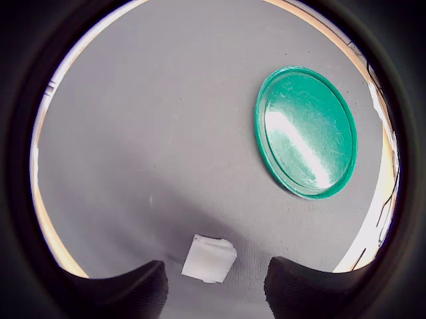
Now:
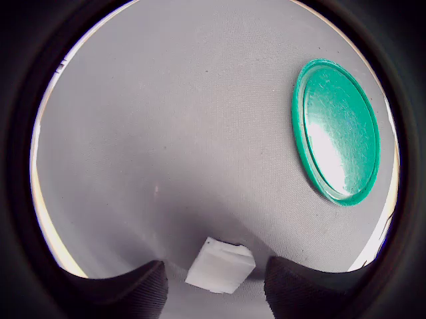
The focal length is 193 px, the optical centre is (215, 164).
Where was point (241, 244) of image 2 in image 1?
[222, 238]
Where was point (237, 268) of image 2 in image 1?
[222, 258]
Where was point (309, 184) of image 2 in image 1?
[275, 184]
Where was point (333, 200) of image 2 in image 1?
[302, 195]
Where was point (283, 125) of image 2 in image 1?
[247, 137]
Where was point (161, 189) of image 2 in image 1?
[154, 199]
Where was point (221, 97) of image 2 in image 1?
[194, 120]
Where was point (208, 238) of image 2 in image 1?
[195, 235]
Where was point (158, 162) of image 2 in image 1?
[150, 178]
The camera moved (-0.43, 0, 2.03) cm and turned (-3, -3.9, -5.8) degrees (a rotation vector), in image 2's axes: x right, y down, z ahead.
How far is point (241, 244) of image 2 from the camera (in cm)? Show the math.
In image 1: (222, 238)
Lens distortion: too large to triangulate
Estimated depth: about 7.8 cm
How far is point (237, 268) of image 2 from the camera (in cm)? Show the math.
In image 1: (222, 258)
Lens distortion: too large to triangulate
Estimated depth: about 6.7 cm
